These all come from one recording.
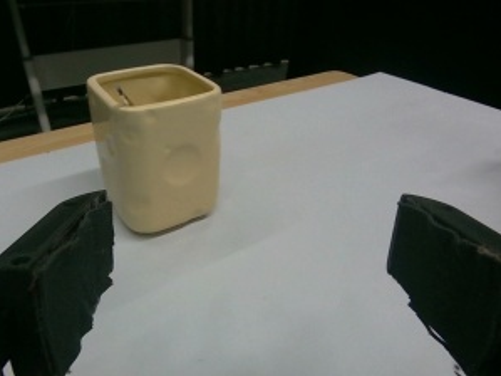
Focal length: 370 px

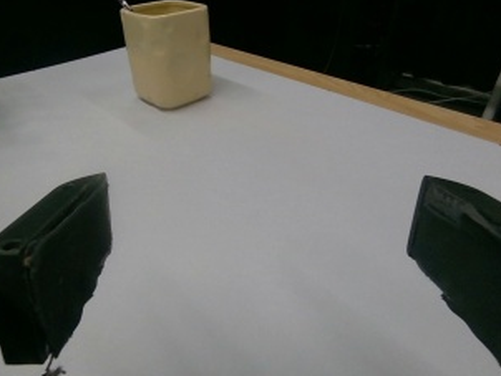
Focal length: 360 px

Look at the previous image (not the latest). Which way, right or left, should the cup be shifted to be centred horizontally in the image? right
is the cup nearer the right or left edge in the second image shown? left
